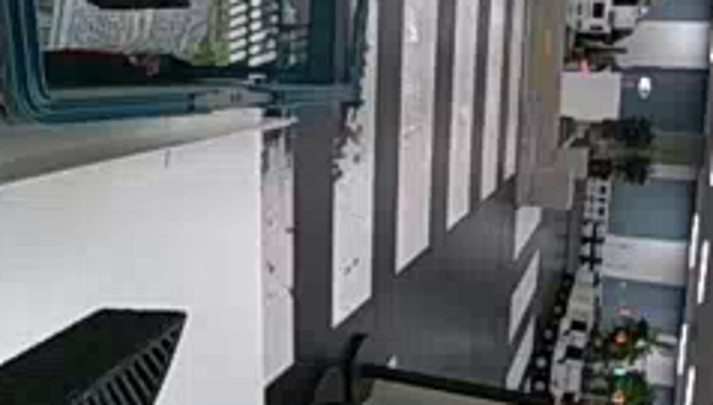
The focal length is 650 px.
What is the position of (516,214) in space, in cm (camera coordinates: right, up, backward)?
(170.4, -12.3, -678.6)

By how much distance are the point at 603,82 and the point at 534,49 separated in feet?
6.964

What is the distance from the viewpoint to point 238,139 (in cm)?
63.3

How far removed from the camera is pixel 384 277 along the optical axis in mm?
3248

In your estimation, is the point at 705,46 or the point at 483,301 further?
the point at 705,46

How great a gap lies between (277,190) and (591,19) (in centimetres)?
755.4

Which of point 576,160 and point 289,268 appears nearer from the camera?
point 289,268

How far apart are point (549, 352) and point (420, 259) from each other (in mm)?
6498

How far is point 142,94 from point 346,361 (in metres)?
2.729

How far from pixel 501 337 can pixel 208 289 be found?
6329 millimetres

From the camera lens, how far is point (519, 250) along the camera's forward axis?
7169mm

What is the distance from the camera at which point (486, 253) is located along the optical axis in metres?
5.537

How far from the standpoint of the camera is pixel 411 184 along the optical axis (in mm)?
3486

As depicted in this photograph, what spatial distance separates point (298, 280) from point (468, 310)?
2954mm

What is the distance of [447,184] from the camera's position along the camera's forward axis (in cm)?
416.4

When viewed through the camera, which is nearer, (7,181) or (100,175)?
(7,181)

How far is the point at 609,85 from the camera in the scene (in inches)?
326.85

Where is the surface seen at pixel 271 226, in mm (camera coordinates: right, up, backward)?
(-275, -76, -2188)

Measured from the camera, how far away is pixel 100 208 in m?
0.486

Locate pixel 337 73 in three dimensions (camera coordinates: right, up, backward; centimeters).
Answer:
(-1.3, 9.6, -47.8)

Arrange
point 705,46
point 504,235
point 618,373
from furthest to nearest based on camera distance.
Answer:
1. point 705,46
2. point 618,373
3. point 504,235

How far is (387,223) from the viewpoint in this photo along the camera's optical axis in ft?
10.588

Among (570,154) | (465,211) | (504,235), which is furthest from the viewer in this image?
(570,154)
